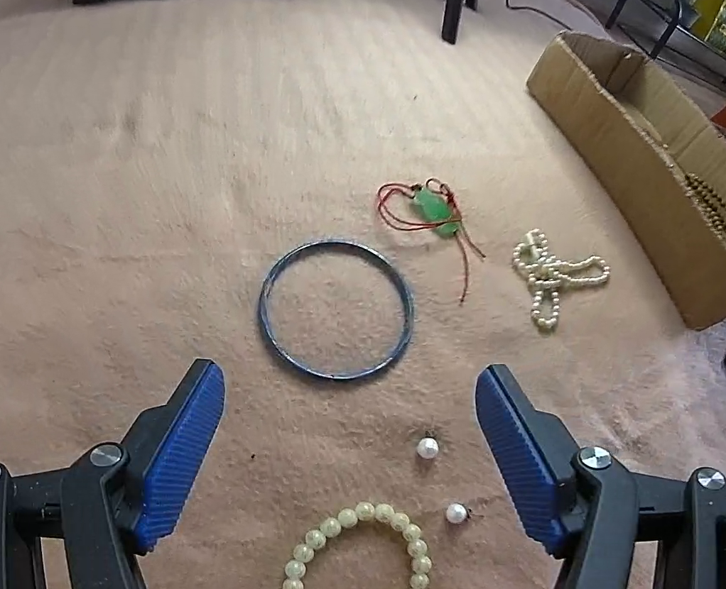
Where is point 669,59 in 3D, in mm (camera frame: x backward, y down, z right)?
(-1614, -1164, 1622)

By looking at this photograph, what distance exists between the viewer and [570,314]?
0.23m

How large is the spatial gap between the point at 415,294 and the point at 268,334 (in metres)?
0.07

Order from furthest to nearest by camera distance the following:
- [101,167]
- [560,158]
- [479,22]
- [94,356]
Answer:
[479,22]
[560,158]
[101,167]
[94,356]

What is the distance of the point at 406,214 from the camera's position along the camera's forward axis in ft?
0.77

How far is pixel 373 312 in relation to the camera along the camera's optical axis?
0.664ft

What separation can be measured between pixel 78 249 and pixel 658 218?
354mm

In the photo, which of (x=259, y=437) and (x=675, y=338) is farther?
(x=675, y=338)

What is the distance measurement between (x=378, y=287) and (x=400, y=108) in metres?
0.14

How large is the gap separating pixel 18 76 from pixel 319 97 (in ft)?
0.77

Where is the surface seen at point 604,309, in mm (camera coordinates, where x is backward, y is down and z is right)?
(-238, 12, 147)

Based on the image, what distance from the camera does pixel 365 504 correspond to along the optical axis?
0.16 m

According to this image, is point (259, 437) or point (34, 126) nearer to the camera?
point (259, 437)

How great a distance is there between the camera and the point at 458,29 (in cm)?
38.0

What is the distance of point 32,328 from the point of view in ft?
0.51

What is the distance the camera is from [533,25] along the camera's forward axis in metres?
0.45

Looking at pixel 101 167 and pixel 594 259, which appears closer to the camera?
pixel 101 167

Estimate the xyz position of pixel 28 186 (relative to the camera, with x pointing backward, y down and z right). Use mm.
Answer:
(-185, -56, -186)

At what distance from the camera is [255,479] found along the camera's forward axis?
0.16 meters

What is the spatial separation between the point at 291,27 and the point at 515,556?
39.0cm

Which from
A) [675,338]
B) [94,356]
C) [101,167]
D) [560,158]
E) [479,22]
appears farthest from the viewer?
[479,22]

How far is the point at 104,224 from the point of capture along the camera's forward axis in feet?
0.62

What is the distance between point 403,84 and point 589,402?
0.25m
